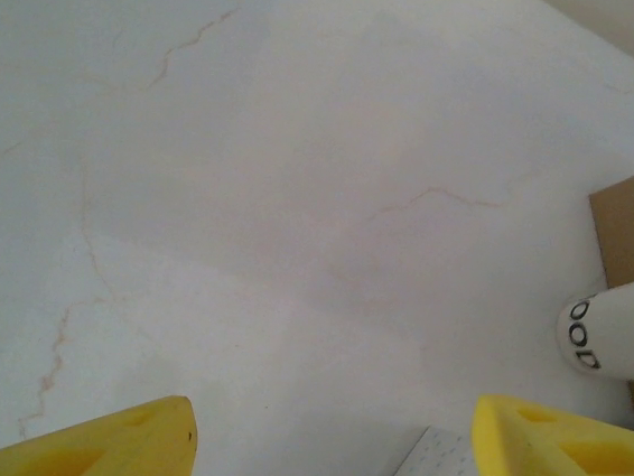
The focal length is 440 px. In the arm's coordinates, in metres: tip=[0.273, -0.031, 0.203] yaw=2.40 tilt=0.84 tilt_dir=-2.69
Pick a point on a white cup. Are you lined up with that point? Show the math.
White cup: at (623, 333)
Spot straight below the gripper: (213, 406)
Gap right in the picture ≈ 0.273 m
Gap up in the picture ≈ 0.044 m
Picture right, in the arm's axes = (cos(yaw), sin(yaw)) = (cos(2.40), sin(2.40)) = (-0.737, 0.675)
Picture up, in the arm's axes = (-sin(yaw), cos(yaw)) = (-0.675, -0.737)
Move = gap right · picture right + gap up · picture up = 0.273 · (-0.737, 0.675) + 0.044 · (-0.675, -0.737) = (-0.231, 0.152) m
New position = tip + move = (0.273, -0.031) + (-0.231, 0.152) = (0.042, 0.121) m
Distance to move = √((-0.231)² + 0.152²) = 0.277 m
Lined up (within 0.02 m)? 0.277 ≥ 0.02, so no
